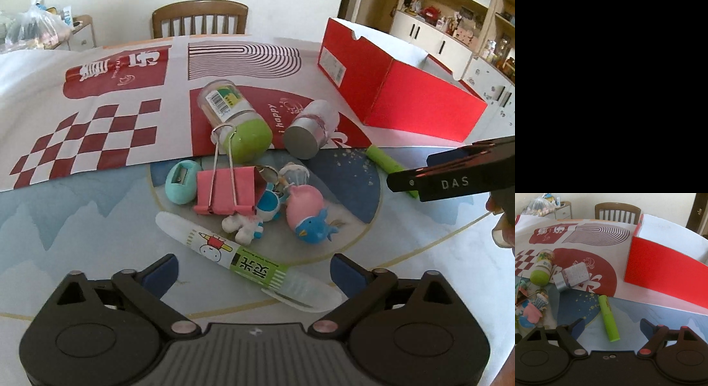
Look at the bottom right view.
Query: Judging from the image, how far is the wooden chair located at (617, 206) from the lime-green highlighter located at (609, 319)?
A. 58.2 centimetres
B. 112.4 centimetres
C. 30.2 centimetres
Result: B
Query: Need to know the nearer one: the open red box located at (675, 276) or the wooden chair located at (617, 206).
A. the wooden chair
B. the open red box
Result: B
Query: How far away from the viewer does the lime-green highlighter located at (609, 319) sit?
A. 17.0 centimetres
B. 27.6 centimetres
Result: A
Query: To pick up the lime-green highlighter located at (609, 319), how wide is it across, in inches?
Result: 0.7 inches
